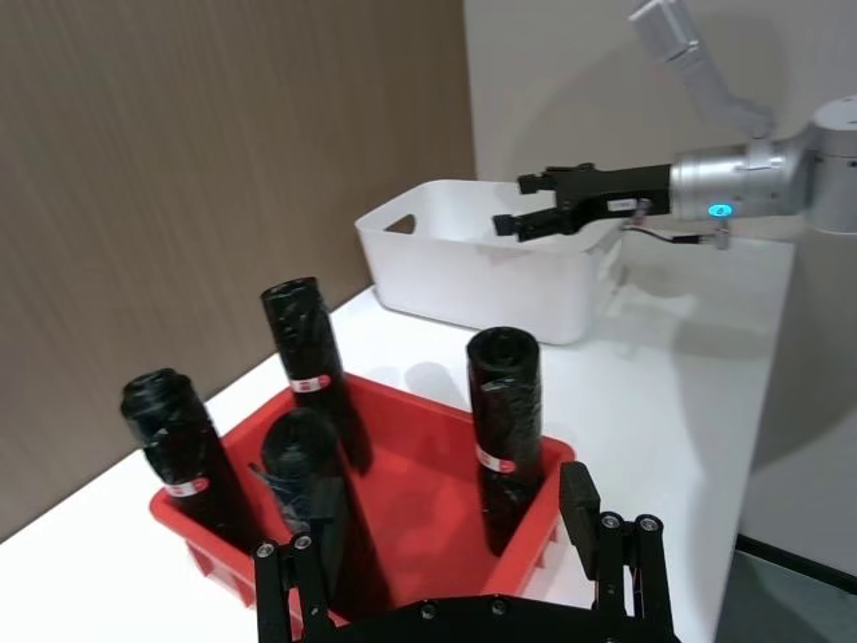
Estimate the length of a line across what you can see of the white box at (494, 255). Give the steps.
True span ~ 29.7 cm
Edge pixels: (355, 225), (606, 280)
Apparent span = sqrt((606 - 355)**2 + (280 - 225)**2) = 257 px
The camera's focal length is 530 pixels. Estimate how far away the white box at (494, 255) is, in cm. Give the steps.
Distance = focal length * true span / apparent span = 530 * 29.7 / 257 = 61.2 cm
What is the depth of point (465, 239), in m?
0.79
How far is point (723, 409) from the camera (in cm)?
45.2
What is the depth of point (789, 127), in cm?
64.9
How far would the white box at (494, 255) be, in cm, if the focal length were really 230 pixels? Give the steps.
Distance = focal length * true span / apparent span = 230 * 29.7 / 257 = 26.6 cm
